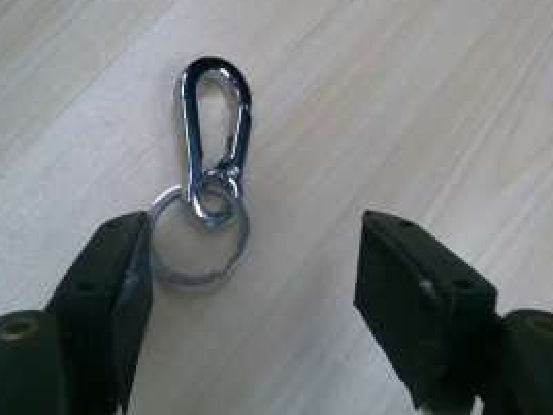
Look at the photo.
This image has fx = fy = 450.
Q: Estimate how far from the lens the carabiner clip located at [213, 124] is. (in cm) Tell me briefly.
A: 13.5 cm from the camera.
Q: Estimate how far from the lens the point at [525, 211] is. (in cm) Tell me briefly.
A: 16.8 cm from the camera.
Q: Estimate how far from the lens the point at [236, 38] is. (in cm) Tell me briefly.
A: 14.1 cm from the camera.
Q: Estimate how far from the lens the point at [531, 306] is. (in cm) Tell me briefly.
A: 16.5 cm from the camera.
Q: Estimate how far from the lens the point at [351, 129] is. (in cm) Tell me briefly.
A: 15.0 cm from the camera.
Q: Estimate how far from the lens the point at [36, 102] is. (in cm) Tell me briefly.
A: 11.8 cm from the camera.
Q: What's the straight distance from the point at [370, 265] over to the carabiner clip located at [213, 124] in cm? Tell me briefly.
A: Estimated: 6.6 cm.
